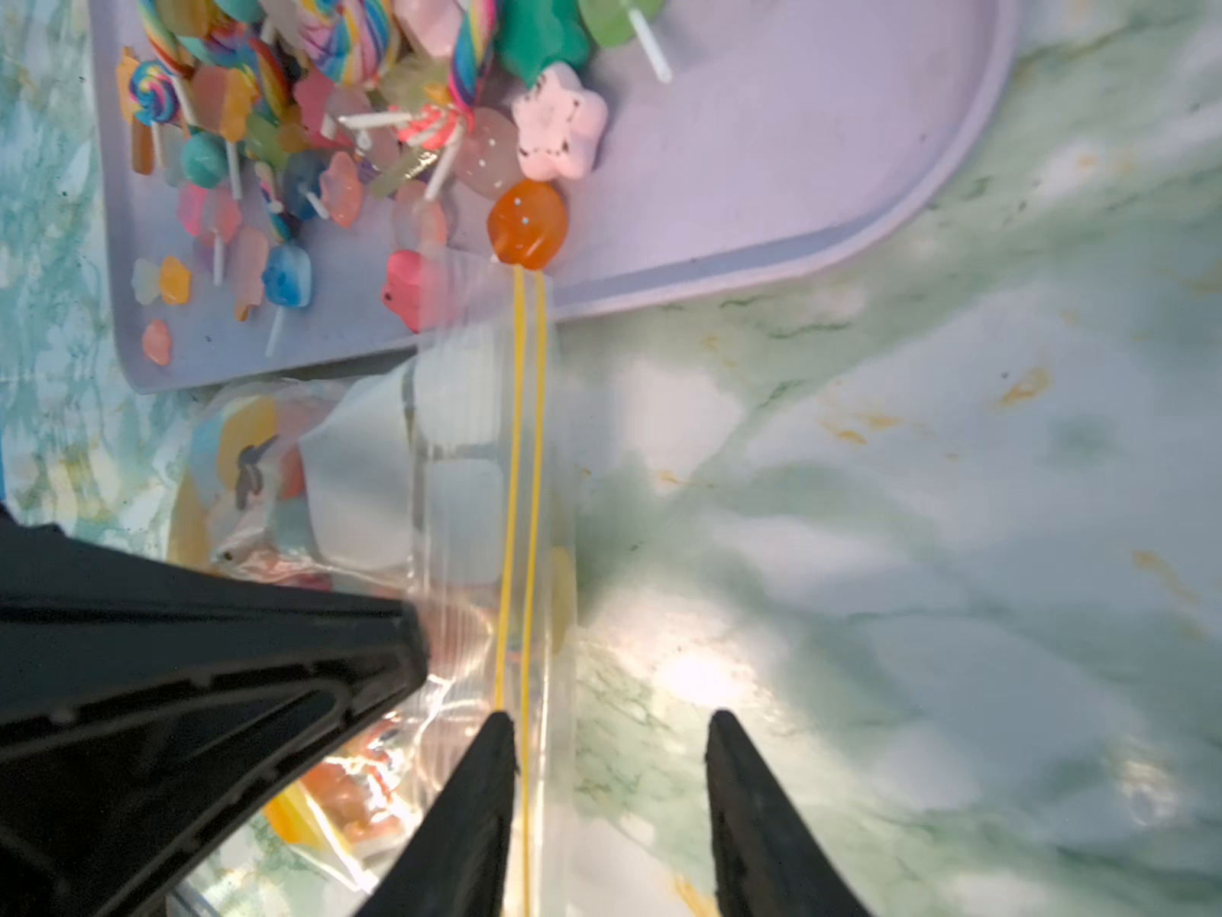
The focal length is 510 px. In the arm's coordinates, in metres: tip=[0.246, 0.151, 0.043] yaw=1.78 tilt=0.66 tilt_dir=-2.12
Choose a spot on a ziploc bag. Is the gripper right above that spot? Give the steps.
Ziploc bag: pixel (392, 485)
Spot straight below the gripper: (673, 662)
Offset right in the image ≈ -0.058 m
Offset up in the image ≈ 0.042 m
Image right, in the arm's axes = (cos(yaw), sin(yaw)) = (cos(1.78), sin(1.78)) = (-0.208, 0.978)
Image up, in the arm's axes = (-sin(yaw), cos(yaw)) = (-0.978, -0.208)
Move = offset right × image right + offset up × image up = -0.058 × (-0.208, 0.978) + 0.042 × (-0.978, -0.208) = (-0.029, -0.065) m
New position = tip + move = (0.246, 0.151) + (-0.029, -0.065) = (0.217, 0.086) m
Length of the move = √((-0.029)² + (-0.065)²) = 0.071 m
Lined up (within 0.02 m)? 0.071 ≥ 0.02, so no
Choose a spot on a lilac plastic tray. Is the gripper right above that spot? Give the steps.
Lilac plastic tray: pixel (819, 116)
Spot straight below the gripper: (673, 662)
Offset right in the image ≈ 0.032 m
Offset up in the image ≈ 0.114 m
Image right, in the arm's axes = (cos(yaw), sin(yaw)) = (cos(1.78), sin(1.78)) = (-0.208, 0.978)
Image up, in the arm's axes = (-sin(yaw), cos(yaw)) = (-0.978, -0.208)
Move = offset right × image right + offset up × image up = 0.032 × (-0.208, 0.978) + 0.114 × (-0.978, -0.208) = (-0.118, 0.008) m
New position = tip + move = (0.246, 0.151) + (-0.118, 0.008) = (0.128, 0.159) m
Length of the move = √((-0.118)² + 0.008²) = 0.118 m
Lined up (within 0.02 m)? 0.118 ≥ 0.02, so no
